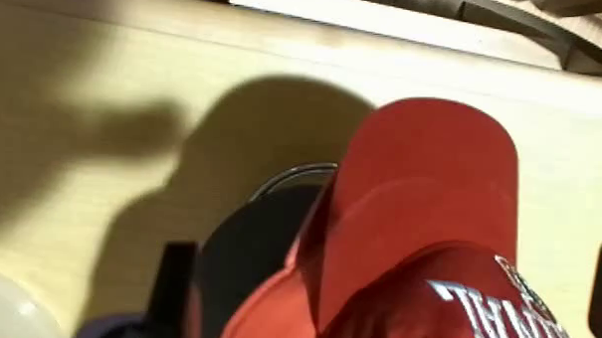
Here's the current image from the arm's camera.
nearest to cam (the spot at (83,129)|the brighter red cap seen at (262,333)): brighter red cap seen at (262,333)
lens-to-spot at (421,103) distance (cm): 34.8
the spot at (30,17) observed depth (cm): 49.5
d_depth(the spot at (549,184), the spot at (303,202)) (cm): 13.2
the spot at (403,194)-the spot at (113,20) closer to camera: spot at (403,194)
range the spot at (83,129) to the brighter red cap seen at (262,333) (cm): 26.7
measured distance the spot at (303,202) to the spot at (403,194) (cm): 12.1
